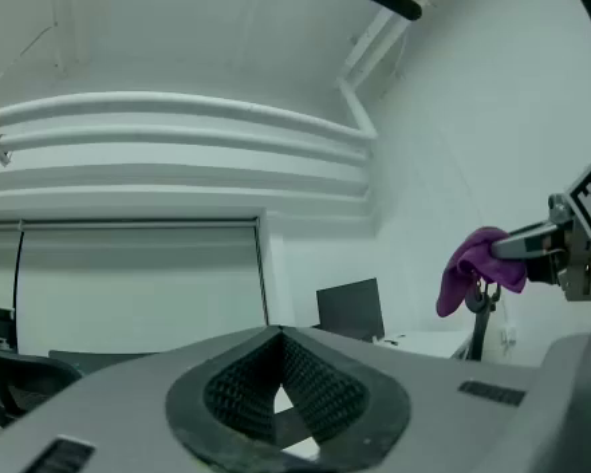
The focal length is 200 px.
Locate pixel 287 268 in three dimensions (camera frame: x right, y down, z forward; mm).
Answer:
(-50, 202, 1256)

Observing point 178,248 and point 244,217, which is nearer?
point 178,248

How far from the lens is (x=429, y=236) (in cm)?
139.2

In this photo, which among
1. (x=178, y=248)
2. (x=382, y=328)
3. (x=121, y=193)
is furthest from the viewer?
(x=382, y=328)

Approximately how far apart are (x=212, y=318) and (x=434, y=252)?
160.6cm

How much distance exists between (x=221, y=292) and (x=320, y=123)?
3.842 ft

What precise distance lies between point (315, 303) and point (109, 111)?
59.96 inches

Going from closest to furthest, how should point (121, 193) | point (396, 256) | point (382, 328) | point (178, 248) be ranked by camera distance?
point (121, 193) < point (178, 248) < point (382, 328) < point (396, 256)

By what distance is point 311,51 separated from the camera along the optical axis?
1.548 meters

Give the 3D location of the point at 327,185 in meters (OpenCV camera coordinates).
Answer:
(0.266, -0.416, 1.617)

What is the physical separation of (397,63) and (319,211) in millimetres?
1651

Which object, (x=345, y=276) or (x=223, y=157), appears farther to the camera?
(x=345, y=276)

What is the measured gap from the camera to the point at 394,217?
164.5 centimetres

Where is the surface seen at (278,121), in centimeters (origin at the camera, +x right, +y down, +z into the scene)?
(-8.0, -56.9, 90.6)

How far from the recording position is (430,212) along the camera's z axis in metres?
1.386

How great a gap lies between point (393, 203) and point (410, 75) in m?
1.190

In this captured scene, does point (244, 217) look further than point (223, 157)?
Yes

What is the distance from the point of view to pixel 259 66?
157.4cm

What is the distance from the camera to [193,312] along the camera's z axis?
1110 millimetres

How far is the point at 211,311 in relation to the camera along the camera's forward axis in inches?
45.65

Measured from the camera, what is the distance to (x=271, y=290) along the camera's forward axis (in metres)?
1.253

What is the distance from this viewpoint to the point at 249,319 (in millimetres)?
1252

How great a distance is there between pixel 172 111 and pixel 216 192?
58.1 centimetres
